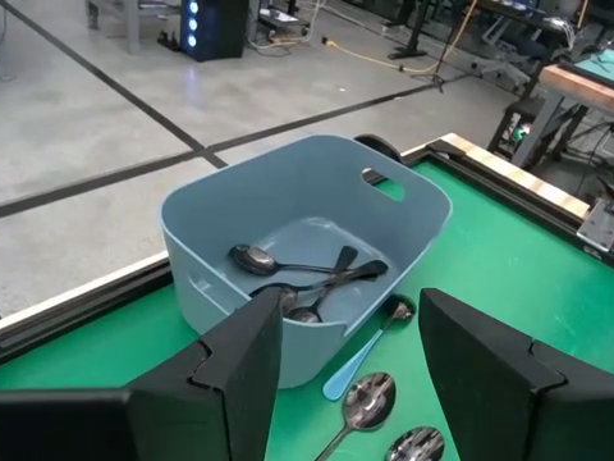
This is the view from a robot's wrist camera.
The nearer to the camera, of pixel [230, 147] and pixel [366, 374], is pixel [366, 374].
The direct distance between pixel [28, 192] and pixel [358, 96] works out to 2.33 metres.
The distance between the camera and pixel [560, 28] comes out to 3.48 metres.
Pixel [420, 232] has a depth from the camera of 0.47 metres.
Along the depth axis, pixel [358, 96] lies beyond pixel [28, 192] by 1.53 metres.
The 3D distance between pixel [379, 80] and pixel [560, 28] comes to 1.60 metres.
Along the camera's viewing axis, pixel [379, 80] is 3.60 metres out.
